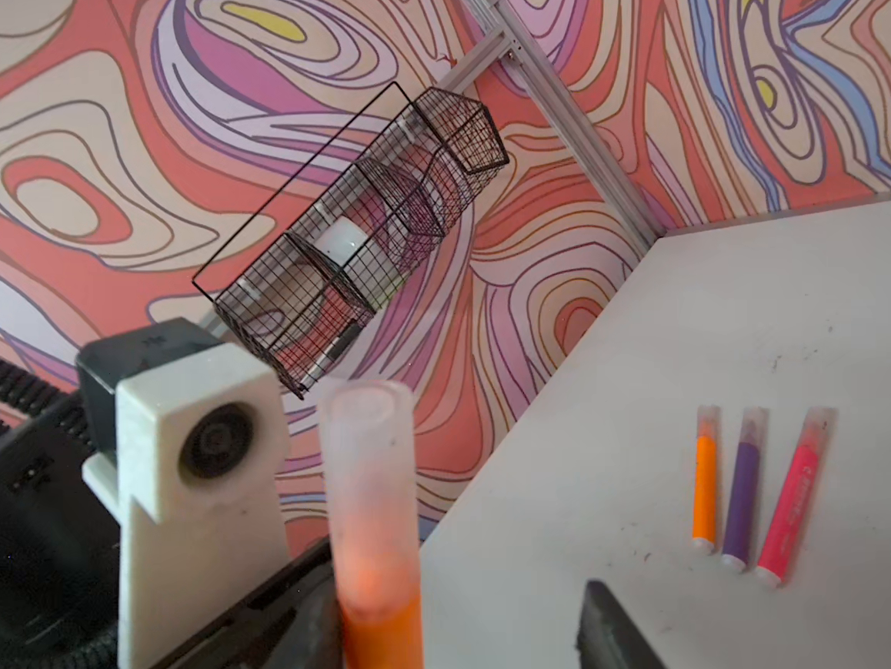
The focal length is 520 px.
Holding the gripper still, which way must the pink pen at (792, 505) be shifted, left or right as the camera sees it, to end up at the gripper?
left
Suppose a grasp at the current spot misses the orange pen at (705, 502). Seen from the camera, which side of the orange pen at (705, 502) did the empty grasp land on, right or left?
left
